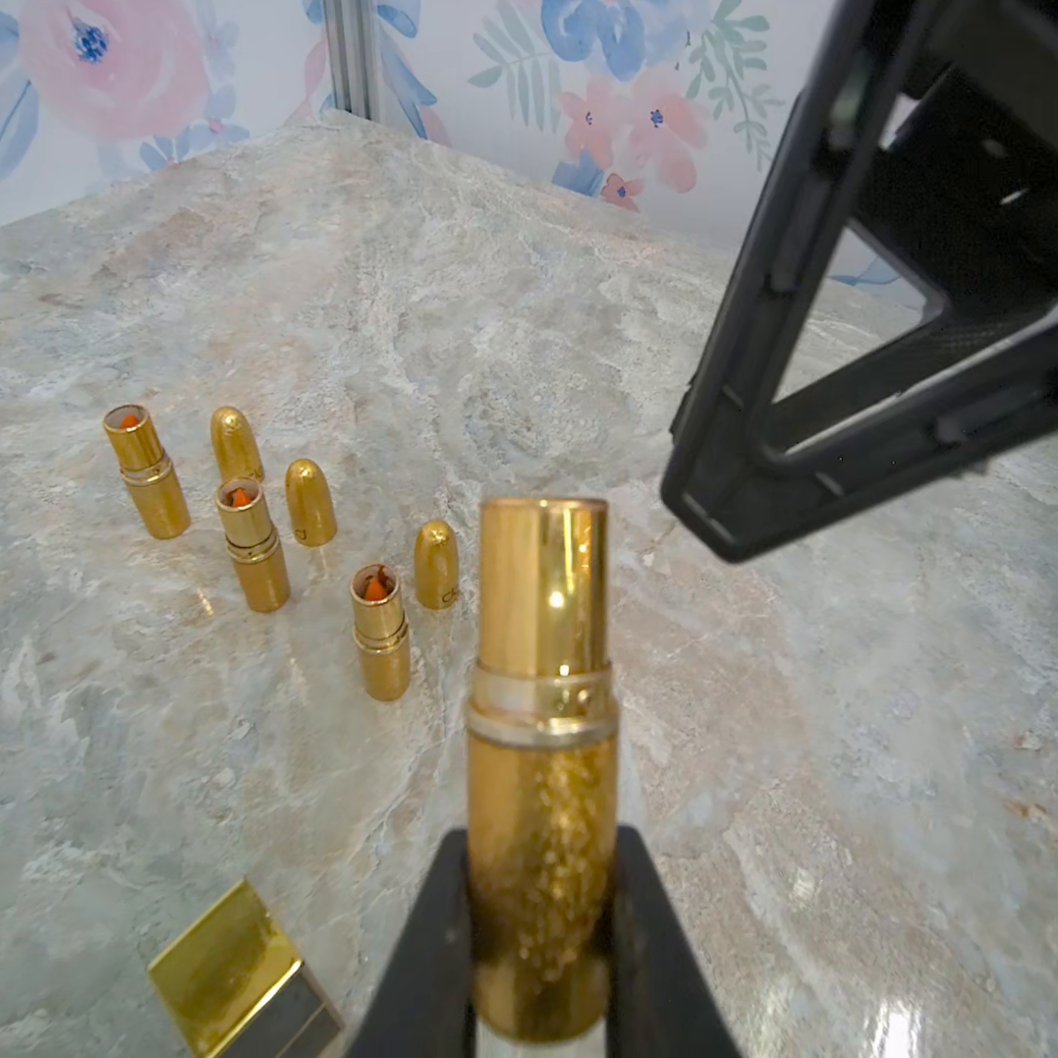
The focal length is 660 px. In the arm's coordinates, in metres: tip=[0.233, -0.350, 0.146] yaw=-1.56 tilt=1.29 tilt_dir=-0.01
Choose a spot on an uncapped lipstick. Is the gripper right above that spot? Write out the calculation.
Uncapped lipstick: pixel (542, 797)
Where the gripper would land: (543, 851)
Offset right in the image ≈ -0.002 m
Offset up in the image ≈ -0.005 m (measured parallel to the ground, though from here the point appears above the landing spot)
Image right, in the arm's axes = (cos(yaw), sin(yaw)) = (cos(-1.56), sin(-1.56)) = (0.011, -1.000)
Image up, in the arm's axes = (-sin(yaw), cos(yaw)) = (1.000, 0.011)
Move = offset right × image right + offset up × image up = -0.002 × (0.011, -1.000) + (-0.005) × (1.000, 0.011) = (-0.005, 0.002) m
Goal = tip + move = (0.233, -0.350) + (-0.005, 0.002) = (0.228, -0.348) m
Distance to move = √((-0.005)² + 0.002²) = 0.005 m
Lined up (within 0.02 m)? 0.005 < 0.02, so yes
